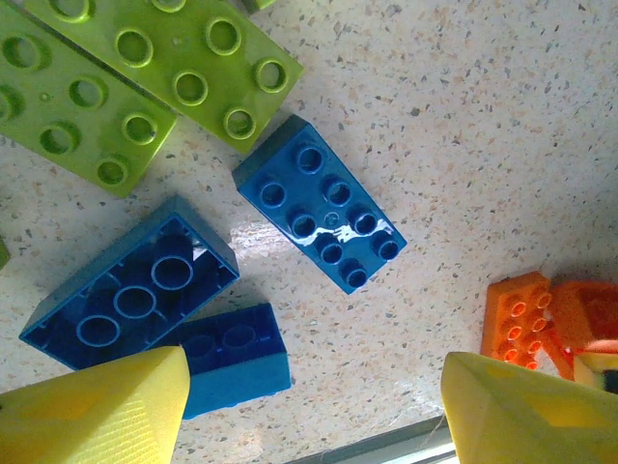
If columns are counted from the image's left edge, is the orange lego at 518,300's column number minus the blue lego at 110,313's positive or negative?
Positive
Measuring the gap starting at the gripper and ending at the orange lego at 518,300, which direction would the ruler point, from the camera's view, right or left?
Right
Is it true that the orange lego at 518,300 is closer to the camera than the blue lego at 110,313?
No
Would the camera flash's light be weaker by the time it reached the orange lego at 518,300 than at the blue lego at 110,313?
Yes
